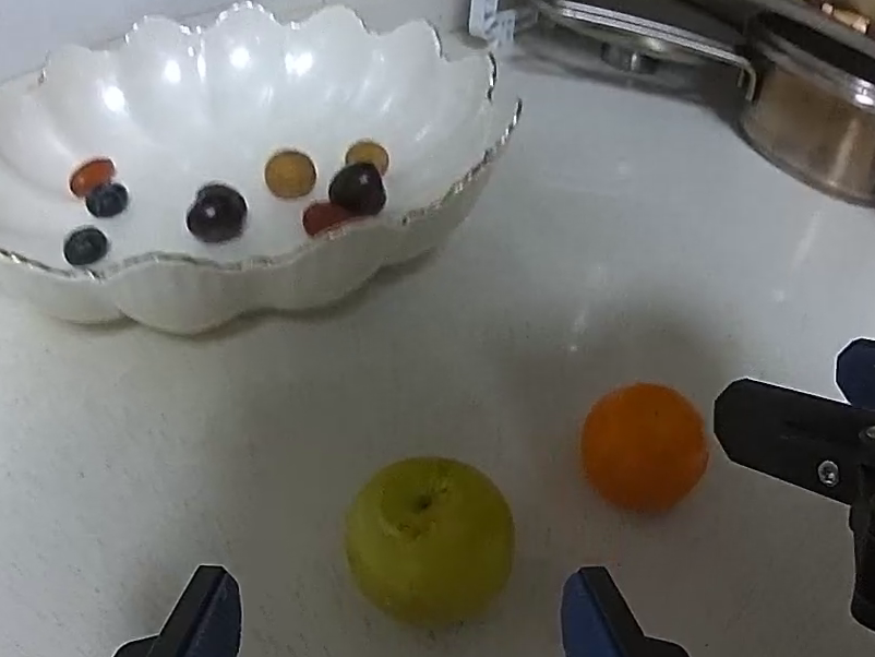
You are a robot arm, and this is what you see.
If the white scalloped bowl @ x=187, y=106 were picked up and set down at the green apple @ x=429, y=525, it would have traveled across the image to the right.
For the orange @ x=647, y=451 to be centred across the width of the image, it must move to the left.
Against the white scalloped bowl @ x=187, y=106, in depth from the camera, the orange @ x=647, y=451 is closer.
In image terms, the vertical direction the white scalloped bowl @ x=187, y=106 must move to reach the orange @ x=647, y=451 is down.
the on-screen vertical direction for getting the green apple @ x=429, y=525 to the white scalloped bowl @ x=187, y=106 is up
Pushing the white scalloped bowl @ x=187, y=106 to the green apple @ x=429, y=525 moves it, in depth from the camera, closer
